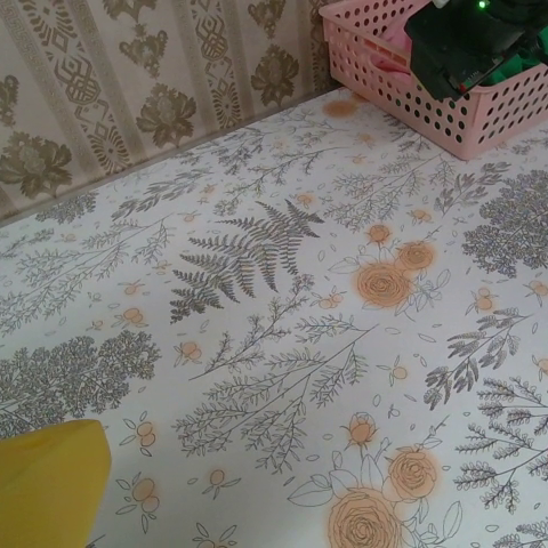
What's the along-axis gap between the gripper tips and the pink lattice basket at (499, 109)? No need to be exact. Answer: Moving straight along its axis, the tool tip reaches the level of the pink lattice basket at (499, 109) after 37 centimetres.
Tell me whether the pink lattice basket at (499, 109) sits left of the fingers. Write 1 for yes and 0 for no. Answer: 0
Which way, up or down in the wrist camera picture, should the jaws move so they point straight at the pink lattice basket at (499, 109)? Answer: In this camera frame, the fingers aim at the pink lattice basket at (499, 109) once they move up.
